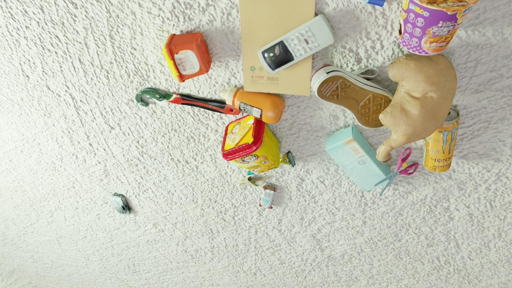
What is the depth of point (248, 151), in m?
0.836
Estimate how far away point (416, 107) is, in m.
0.654
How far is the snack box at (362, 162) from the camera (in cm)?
87.5
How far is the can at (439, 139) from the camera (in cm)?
78.2
